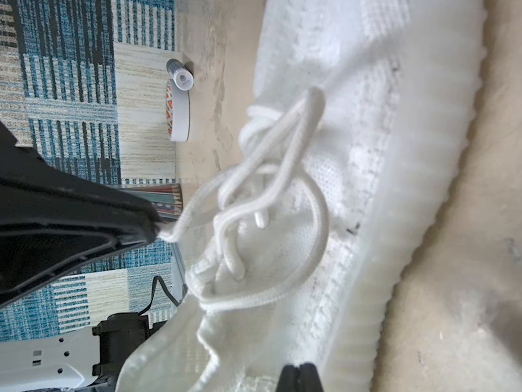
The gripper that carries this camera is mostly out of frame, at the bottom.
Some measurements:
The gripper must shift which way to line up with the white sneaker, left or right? right
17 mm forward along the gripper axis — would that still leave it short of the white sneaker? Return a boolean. true
